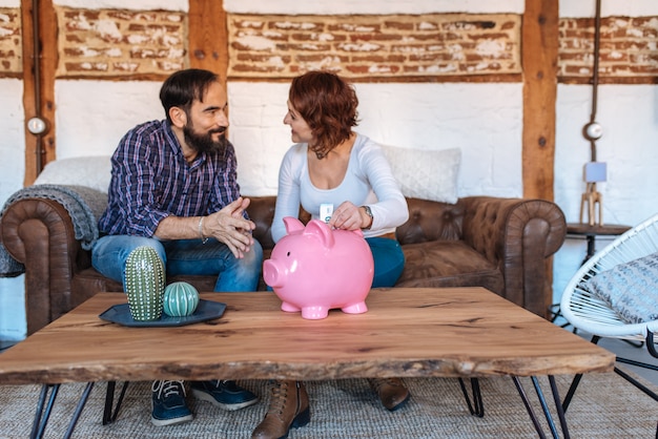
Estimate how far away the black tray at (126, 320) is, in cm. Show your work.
Edge pixels: (99, 317), (225, 311)
True size ≈ 31.1 cm
Size in pixels = √((225 − 99)² + (317 − 311)²) = 126 px
Focal length ≈ 520 px
Distance from the camera = focal length × true size ÷ size in pixels = 520 × 31.1 ÷ 126 = 128.3 cm
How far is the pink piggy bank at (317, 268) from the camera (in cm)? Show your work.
Edge pixels: (262, 268), (374, 268)
True size ≈ 27.6 cm
Size in pixels = 374 − 262 = 112 px
Distance from the camera = focal length × true size ÷ size in pixels = 520 × 27.6 ÷ 112 = 128.1 cm
